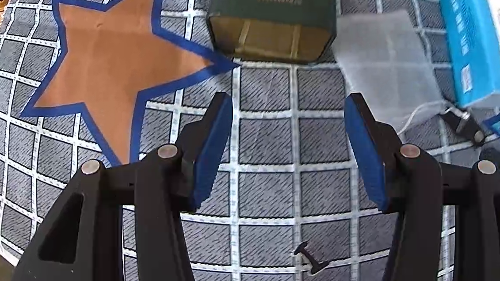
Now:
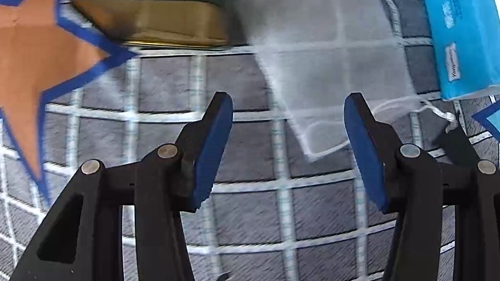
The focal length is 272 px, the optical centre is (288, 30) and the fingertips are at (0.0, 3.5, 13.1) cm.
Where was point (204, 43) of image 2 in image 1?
[297, 60]
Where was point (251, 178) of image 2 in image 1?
[331, 159]
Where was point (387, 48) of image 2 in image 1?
[422, 69]
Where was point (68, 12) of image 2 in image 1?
[167, 24]
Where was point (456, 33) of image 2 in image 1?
[469, 58]
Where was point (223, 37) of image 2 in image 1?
[314, 56]
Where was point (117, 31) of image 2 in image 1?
[230, 45]
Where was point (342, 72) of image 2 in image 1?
[393, 84]
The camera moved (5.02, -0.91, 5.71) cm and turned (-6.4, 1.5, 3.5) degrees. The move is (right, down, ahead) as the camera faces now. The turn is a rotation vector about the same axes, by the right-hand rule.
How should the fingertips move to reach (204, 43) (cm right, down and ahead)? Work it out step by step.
Same point in image 1: (297, 60)
Lens distortion: small
Corrected for the turn = (297, 60) rotated by (6.4, -1.5, -3.5) degrees = (291, 29)
Shift in x = 291 − 204 = 87 px
Pixels from centre = 291 − 288 = 3 px
Depth = (focal length × move right − pixels from centre × move ahead) ÷ shift = (272 × 5.02 − 3 × 5.71) ÷ 87 = (1365.44 − 17.13) ÷ 87 = 1348.31 ÷ 87 = 15.5 cm
Right of the camera = (x − centre x) × depth ÷ focal length = (204 − 288) × 15.5 ÷ 272 = -4.8 cm
Down from the camera = (y − centre y) × depth ÷ focal length = (43 − 30) × 15.5 ÷ 272 = 0.7 cm
Offset = (right, down, depth) − fingertips = (-4.8, 0.7, 15.5) − (0.0, 3.5, 13.1) = (-4.8, -2.8, 2.4) cm
Between the fingers? no
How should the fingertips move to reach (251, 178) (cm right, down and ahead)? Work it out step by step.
Same point in image 1: (331, 159)
Lens distortion: too large to triangulate
Estimated depth ≈ 12.9 cm
Right of the camera ≈ -2.0 cm
Down from the camera ≈ 7.9 cm
Offset = (right, down, depth) − fingertips = (-2.0, 7.9, 12.9) − (0.0, 3.5, 13.1) = (-2.0, 4.4, -0.2) cm
Between the fingers? no
